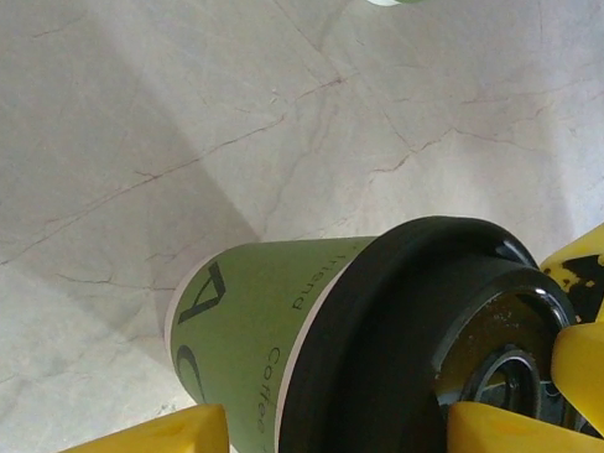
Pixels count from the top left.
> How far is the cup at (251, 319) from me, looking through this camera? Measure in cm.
Looks like 12.6 centimeters.
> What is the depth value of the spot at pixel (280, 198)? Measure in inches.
The camera is 8.2 inches from the spot at pixel (280, 198).
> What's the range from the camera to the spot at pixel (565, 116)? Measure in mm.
Looks like 344 millimeters.
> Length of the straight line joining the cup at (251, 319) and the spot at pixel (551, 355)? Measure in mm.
I'd say 74 millimeters.
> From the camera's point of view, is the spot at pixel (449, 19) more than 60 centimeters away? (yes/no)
no
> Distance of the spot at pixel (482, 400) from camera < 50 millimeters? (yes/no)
no
